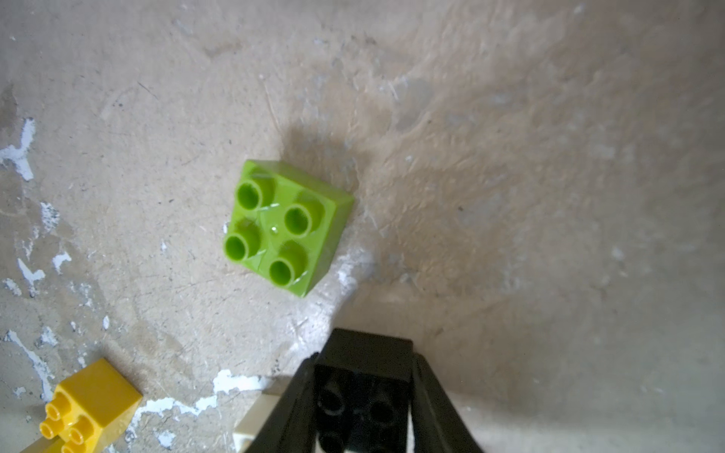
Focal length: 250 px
* **pixel (x=549, y=280) depth value:** 8.1 cm
* **spatial distance the lime brick at pixel (x=282, y=227) to the black brick at pixel (x=361, y=391):** 5.5 cm
* **depth to pixel (x=519, y=65):** 7.2 cm
* **far object pixel (x=137, y=332) vs the black brick at pixel (x=361, y=391):** pixel (x=137, y=332)
* **measured depth of the lime brick at pixel (x=282, y=227):** 7.9 cm
